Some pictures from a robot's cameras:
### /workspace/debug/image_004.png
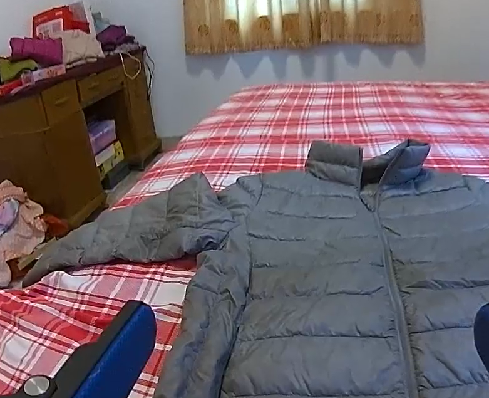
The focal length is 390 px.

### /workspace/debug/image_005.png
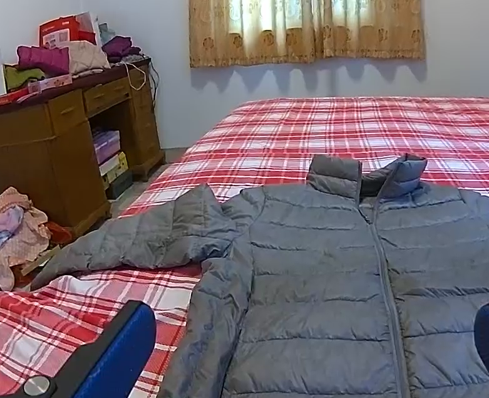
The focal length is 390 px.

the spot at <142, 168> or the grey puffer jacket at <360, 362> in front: the grey puffer jacket at <360, 362>
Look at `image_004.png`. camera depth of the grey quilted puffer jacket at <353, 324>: 1.1 ft
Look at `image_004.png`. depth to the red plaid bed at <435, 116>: 3.1 ft
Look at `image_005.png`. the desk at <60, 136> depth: 5.2 ft
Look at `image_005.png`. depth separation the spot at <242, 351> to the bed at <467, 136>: 1.8 ft
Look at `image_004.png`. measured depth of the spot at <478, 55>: 6.3 ft
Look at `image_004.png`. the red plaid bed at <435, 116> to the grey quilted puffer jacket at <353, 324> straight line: 2.7 ft
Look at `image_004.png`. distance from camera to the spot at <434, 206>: 1.7 ft
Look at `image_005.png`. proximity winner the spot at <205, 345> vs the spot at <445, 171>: the spot at <205, 345>
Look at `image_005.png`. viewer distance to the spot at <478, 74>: 6.5 ft
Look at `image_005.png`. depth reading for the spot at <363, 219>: 1.9 ft
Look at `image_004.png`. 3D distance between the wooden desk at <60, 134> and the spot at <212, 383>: 5.2 ft
